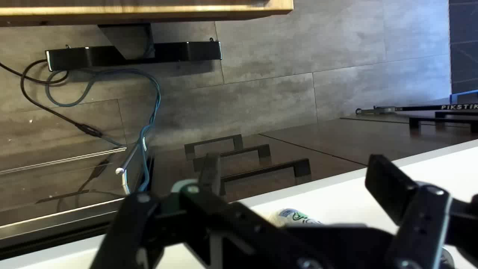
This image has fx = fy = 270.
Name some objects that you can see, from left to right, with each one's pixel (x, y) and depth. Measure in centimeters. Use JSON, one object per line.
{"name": "black metal stand", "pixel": [132, 43], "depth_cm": 81.6}
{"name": "wooden tabletop", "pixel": [173, 166], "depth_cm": 93.7}
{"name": "black metal stand", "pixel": [189, 149], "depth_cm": 102.3}
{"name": "black metal stand", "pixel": [263, 150], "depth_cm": 77.7}
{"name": "black metal stand", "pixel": [301, 167], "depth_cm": 57.2}
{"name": "wooden tabletop", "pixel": [350, 140], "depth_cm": 84.9}
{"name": "wooden tabletop", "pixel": [403, 117], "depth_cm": 109.5}

